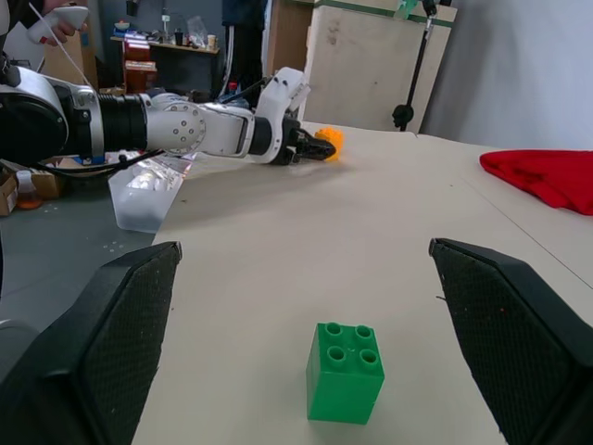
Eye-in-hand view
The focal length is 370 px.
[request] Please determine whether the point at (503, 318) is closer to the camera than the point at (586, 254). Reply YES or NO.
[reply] YES
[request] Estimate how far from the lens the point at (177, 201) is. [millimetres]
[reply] approximately 370 mm
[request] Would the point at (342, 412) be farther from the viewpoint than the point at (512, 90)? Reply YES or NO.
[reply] NO
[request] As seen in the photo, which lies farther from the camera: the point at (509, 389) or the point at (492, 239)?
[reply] the point at (492, 239)
